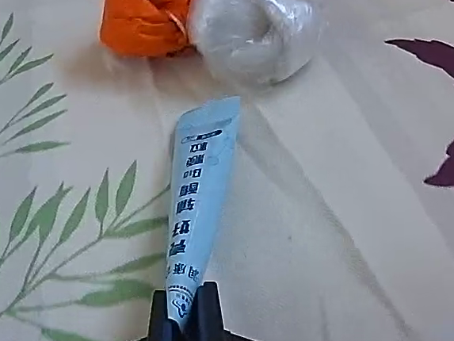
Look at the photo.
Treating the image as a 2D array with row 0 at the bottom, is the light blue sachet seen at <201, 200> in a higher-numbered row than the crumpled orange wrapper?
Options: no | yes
no
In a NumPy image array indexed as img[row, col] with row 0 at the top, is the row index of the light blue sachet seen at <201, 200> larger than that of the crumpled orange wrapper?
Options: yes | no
yes
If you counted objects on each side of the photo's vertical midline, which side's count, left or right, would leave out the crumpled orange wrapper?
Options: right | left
right
